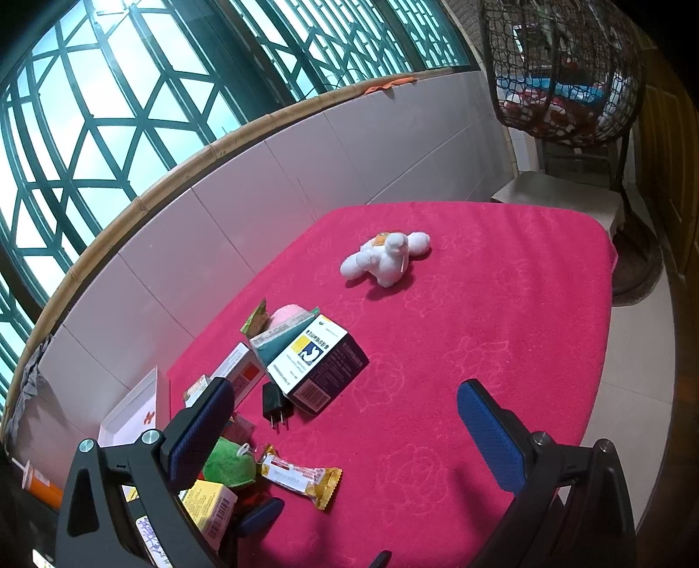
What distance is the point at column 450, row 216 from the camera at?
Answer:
15.4 in
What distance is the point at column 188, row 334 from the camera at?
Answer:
19.7 in
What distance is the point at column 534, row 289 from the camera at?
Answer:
9.0 in
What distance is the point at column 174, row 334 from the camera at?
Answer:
18.9 in
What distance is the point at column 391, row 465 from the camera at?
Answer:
7.2 in
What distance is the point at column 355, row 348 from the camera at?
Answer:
10.1 in
